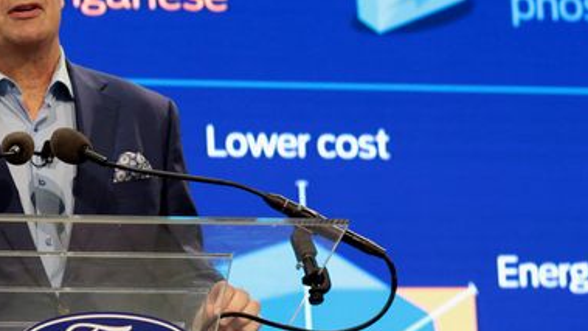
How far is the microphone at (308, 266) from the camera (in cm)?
388.1
